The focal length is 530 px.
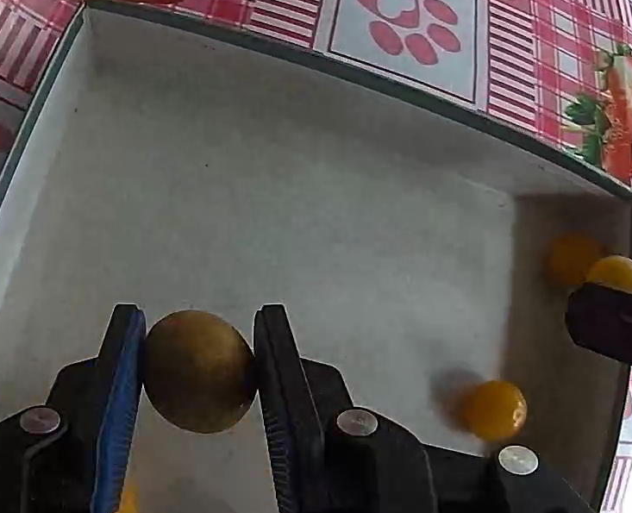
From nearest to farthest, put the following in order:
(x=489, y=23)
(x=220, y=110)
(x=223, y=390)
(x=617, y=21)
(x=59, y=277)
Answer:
(x=223, y=390)
(x=59, y=277)
(x=220, y=110)
(x=489, y=23)
(x=617, y=21)

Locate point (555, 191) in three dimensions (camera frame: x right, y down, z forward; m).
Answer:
(0.093, -0.021, 0.190)

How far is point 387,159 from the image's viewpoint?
0.604 feet

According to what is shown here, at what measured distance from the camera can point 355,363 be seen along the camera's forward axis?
0.552 feet

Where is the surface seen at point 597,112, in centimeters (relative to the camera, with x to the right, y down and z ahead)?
(13.9, -6.2, 22.5)

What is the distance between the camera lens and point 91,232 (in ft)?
0.501

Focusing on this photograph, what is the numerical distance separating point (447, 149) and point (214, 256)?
0.086 m

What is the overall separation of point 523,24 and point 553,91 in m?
0.035

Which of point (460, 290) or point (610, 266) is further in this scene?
point (460, 290)

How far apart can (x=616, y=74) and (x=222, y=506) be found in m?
0.260

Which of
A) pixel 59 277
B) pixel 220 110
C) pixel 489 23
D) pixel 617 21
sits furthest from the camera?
pixel 617 21

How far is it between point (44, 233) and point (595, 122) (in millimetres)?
236

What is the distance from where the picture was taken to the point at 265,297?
164mm

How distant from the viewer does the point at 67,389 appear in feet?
0.280

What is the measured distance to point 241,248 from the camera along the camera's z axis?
16.5 centimetres

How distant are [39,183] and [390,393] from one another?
13.0cm

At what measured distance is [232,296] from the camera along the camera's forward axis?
0.529 feet

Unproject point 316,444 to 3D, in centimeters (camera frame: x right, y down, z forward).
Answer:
(0.1, 3.0, 8.1)

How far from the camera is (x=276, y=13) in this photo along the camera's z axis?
0.618 feet

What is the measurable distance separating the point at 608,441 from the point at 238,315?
0.136m

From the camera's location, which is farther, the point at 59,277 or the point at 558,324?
the point at 558,324

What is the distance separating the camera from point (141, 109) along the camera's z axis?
0.163 metres
